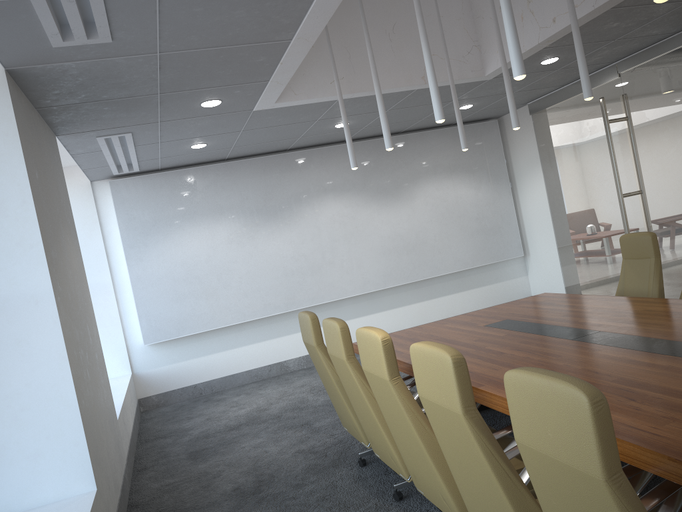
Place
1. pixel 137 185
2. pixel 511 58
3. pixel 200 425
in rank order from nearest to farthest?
1. pixel 511 58
2. pixel 200 425
3. pixel 137 185

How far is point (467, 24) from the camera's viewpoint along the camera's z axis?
701 cm

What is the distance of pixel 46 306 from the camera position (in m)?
3.97

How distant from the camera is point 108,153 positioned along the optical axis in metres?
7.03

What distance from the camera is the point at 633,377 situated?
3.18 meters

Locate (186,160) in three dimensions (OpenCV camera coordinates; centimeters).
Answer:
(-224, -139, 860)

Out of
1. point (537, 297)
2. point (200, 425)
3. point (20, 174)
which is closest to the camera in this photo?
point (20, 174)

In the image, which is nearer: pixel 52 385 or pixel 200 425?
pixel 52 385

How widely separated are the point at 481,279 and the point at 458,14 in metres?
4.98

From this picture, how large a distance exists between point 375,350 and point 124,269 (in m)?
6.54

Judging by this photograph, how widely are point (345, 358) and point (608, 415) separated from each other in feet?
7.87

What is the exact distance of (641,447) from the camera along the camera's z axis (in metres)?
2.34

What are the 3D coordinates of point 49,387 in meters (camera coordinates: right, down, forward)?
(-1.95, 0.88, 3.96)

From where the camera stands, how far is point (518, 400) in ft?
6.42

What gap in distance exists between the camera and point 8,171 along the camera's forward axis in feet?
12.9

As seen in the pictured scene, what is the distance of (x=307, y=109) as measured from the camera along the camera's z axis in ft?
22.7

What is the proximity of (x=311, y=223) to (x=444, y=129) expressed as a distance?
9.54ft

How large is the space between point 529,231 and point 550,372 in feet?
30.0

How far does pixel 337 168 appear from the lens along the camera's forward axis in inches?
379

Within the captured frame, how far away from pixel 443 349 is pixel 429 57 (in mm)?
2557

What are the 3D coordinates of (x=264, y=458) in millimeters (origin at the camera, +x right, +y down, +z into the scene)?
(-741, 1963, 5737)

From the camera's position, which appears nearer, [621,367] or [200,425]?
[621,367]

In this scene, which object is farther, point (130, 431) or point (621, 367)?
point (130, 431)
